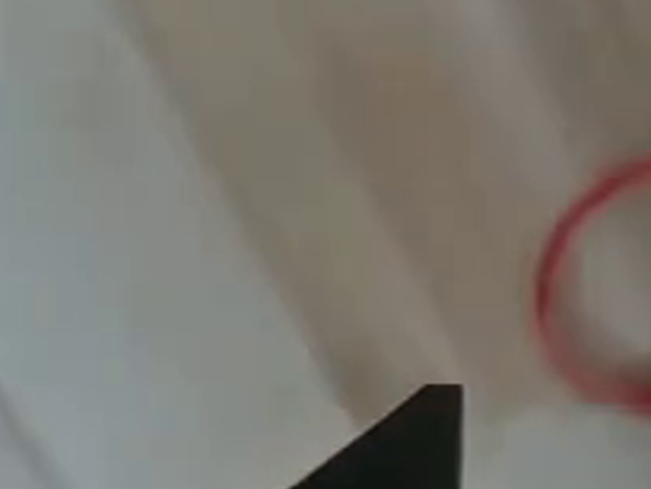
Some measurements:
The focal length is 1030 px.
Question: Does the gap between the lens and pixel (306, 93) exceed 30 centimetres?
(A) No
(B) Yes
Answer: A

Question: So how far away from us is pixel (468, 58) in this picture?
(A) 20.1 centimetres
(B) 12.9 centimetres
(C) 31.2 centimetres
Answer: B

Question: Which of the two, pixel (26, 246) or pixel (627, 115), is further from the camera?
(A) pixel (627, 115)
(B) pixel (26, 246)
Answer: B

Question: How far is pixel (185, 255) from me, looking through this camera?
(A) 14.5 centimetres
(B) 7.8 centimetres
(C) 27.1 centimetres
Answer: A

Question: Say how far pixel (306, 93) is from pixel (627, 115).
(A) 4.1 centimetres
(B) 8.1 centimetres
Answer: A

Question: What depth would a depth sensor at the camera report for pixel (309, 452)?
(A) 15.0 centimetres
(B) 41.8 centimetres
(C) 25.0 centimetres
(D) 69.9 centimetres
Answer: A

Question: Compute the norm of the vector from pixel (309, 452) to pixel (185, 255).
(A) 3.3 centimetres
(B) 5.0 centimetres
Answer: A

